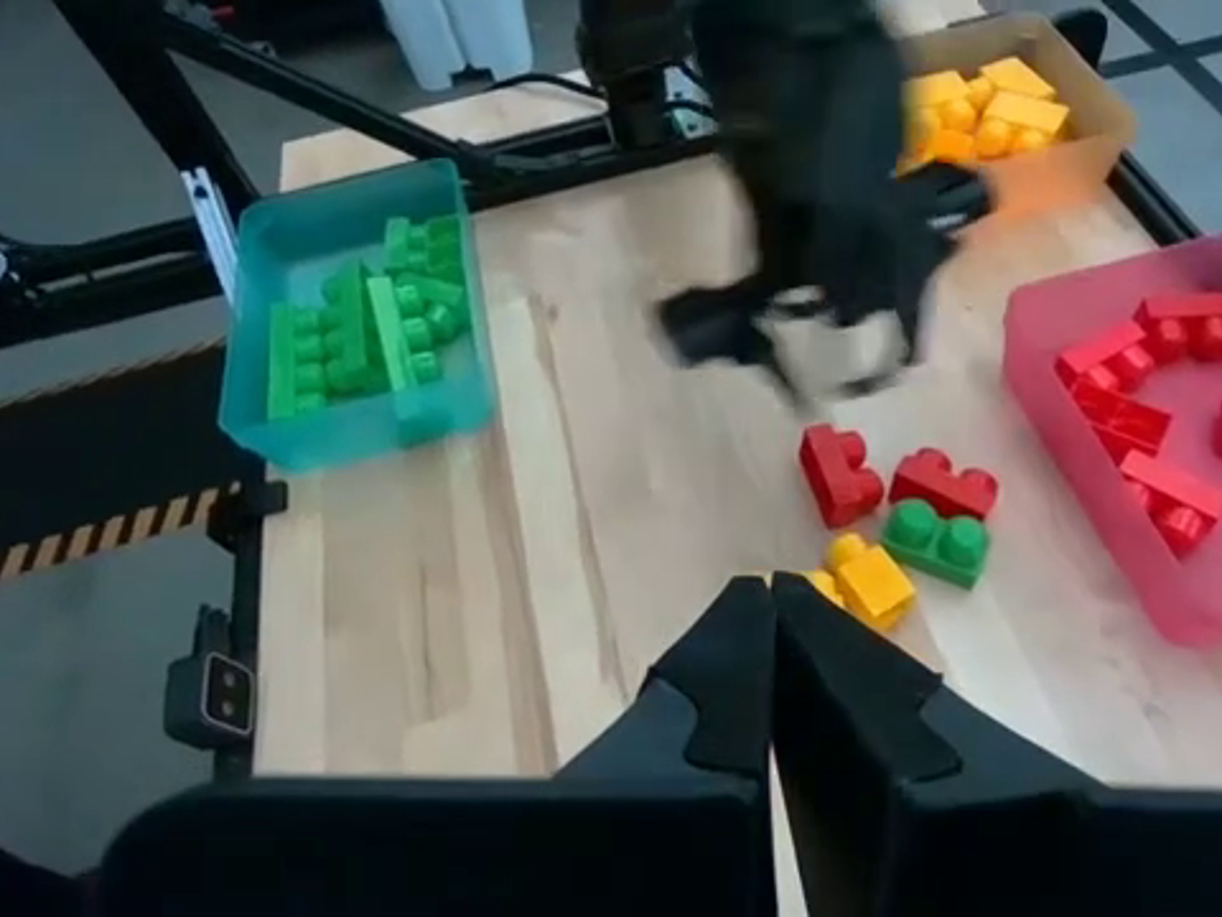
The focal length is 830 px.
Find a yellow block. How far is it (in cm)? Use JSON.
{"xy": [1006, 72], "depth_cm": 73.0}
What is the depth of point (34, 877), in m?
1.107
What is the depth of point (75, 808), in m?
1.347
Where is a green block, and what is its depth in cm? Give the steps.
Location: (933, 543)
Edge pixels: (886, 522), (986, 559)
Apparent size = √((986 − 886)² + (559 − 522)²) = 107 px
Physical size ≈ 6.3 cm
Distance = focal length × physical size / apparent size = 830 × 6.3 / 107 = 48.9 cm
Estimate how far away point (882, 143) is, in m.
0.317
